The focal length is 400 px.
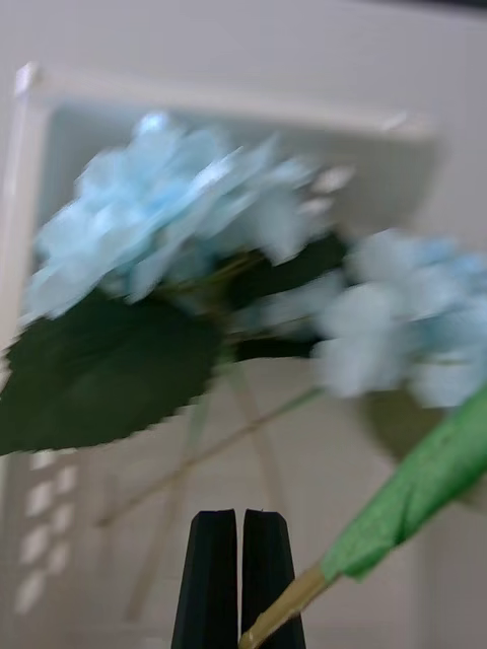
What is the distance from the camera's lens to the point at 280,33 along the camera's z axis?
364mm

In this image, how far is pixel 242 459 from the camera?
31.6cm

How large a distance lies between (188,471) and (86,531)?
86 millimetres

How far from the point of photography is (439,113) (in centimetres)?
37.8

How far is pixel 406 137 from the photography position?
23.9cm

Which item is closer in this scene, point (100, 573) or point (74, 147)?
point (74, 147)

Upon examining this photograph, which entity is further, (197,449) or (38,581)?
(197,449)

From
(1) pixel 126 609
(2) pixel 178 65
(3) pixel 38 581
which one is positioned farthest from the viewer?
(2) pixel 178 65

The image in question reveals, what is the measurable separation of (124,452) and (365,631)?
0.24 m

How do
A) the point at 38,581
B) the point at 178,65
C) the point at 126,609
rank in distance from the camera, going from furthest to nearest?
the point at 178,65, the point at 126,609, the point at 38,581

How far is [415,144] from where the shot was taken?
9.54 inches

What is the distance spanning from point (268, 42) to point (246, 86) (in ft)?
0.17

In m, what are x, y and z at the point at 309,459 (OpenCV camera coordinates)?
(0.056, 0.110, 0.323)

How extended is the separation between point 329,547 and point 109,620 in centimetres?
17.3

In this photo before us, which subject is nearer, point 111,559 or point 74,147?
point 74,147

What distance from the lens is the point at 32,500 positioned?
0.773ft

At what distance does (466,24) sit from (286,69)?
19.6 cm

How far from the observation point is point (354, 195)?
11.79 inches

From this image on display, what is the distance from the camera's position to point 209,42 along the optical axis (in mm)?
354

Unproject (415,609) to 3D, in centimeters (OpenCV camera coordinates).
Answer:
(14.2, 23.3, 32.1)

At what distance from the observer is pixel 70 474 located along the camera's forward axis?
0.29m

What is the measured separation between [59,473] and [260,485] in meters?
0.15

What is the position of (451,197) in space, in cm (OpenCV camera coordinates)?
(19.7, -11.9, 36.9)
